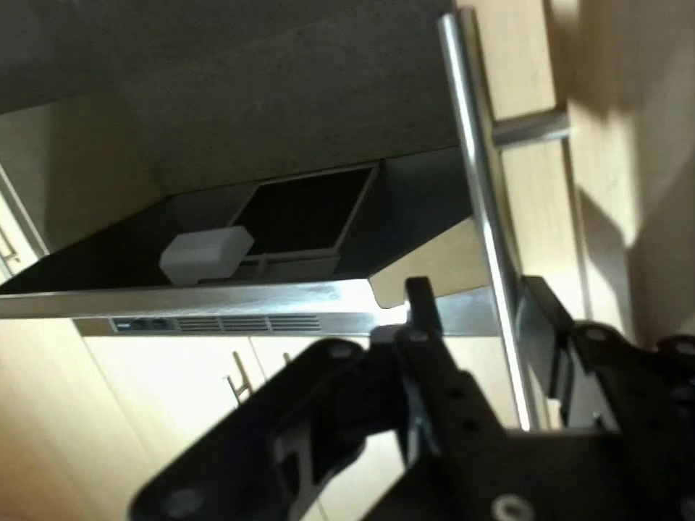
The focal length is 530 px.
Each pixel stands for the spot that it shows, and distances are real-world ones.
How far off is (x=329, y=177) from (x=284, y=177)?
0.380 feet

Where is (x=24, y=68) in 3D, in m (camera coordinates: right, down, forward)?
(-0.699, -0.419, 1.211)

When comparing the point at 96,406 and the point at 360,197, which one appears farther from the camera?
the point at 96,406

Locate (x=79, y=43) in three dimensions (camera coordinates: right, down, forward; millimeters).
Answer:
(-534, -436, 1105)

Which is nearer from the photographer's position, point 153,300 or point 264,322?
point 153,300

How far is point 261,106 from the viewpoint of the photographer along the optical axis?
0.976 metres

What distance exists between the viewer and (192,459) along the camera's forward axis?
0.089 metres

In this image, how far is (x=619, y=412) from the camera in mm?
90

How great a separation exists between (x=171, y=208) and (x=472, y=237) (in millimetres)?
787

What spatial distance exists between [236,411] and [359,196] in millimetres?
751

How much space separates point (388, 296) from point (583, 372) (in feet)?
1.147

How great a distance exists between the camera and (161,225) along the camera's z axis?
1046mm

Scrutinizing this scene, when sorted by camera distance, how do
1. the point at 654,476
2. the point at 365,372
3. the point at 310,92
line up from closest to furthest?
the point at 654,476 → the point at 365,372 → the point at 310,92

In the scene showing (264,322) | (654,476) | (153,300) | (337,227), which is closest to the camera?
(654,476)

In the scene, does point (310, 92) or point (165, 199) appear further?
point (165, 199)

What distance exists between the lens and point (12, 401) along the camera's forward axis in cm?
121.6

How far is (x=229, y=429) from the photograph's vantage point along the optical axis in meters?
0.095

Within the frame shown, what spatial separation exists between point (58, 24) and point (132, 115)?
22.4 centimetres

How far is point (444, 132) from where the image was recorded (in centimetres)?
84.3

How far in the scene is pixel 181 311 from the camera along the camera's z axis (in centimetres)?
59.8

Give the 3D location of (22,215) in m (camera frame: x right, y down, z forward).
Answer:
(-0.554, -0.077, 0.949)

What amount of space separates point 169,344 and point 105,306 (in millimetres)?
256

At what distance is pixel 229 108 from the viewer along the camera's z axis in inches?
39.75
